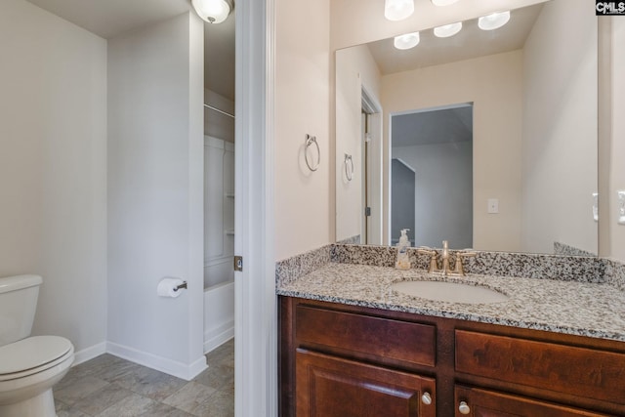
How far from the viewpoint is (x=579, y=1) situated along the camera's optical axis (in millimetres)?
1154

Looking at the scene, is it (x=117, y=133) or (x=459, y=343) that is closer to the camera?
(x=459, y=343)

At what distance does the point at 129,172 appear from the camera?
220 cm

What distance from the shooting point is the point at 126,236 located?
2.22 m

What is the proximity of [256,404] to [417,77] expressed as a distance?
1.65 m

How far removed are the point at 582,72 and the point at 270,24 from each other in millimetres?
1242

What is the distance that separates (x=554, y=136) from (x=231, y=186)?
2.74m

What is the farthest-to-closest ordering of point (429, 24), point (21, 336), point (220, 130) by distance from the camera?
point (220, 130) > point (21, 336) > point (429, 24)

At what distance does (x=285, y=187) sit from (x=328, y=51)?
90cm

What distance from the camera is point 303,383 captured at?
1.05 meters

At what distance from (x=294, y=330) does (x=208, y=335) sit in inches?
63.9

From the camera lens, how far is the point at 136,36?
7.10 feet

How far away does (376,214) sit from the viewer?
5.31ft

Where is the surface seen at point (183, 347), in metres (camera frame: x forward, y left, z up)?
(1.98, 0.89, -0.95)

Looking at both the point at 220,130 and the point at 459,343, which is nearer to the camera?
the point at 459,343

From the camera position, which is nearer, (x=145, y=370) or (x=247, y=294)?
(x=247, y=294)

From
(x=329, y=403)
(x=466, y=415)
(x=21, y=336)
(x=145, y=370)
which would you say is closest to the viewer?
(x=466, y=415)

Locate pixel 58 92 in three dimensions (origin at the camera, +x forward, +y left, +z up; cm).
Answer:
(205, 180, 82)

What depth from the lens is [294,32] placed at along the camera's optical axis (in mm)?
1252

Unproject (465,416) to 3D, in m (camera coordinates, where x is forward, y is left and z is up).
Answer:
(0.83, -0.44, -0.60)

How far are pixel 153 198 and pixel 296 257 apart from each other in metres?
1.40

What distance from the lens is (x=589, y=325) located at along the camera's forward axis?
0.74m

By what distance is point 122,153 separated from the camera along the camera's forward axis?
2.23 meters
